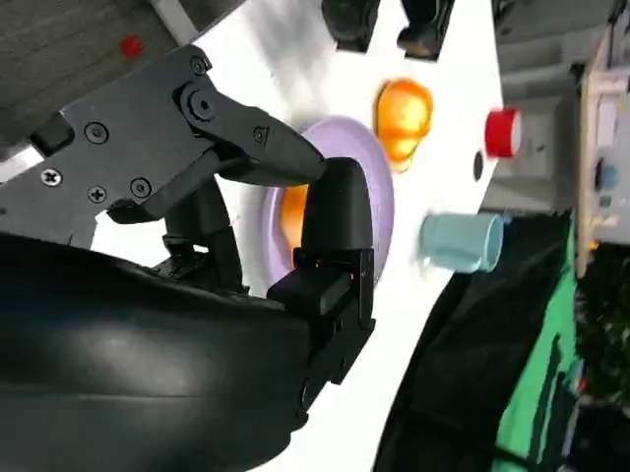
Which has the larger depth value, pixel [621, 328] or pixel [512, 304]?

pixel [621, 328]

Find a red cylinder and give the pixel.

[503, 133]

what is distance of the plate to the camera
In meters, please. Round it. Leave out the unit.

0.42

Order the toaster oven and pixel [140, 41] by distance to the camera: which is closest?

Can't see any toaster oven.

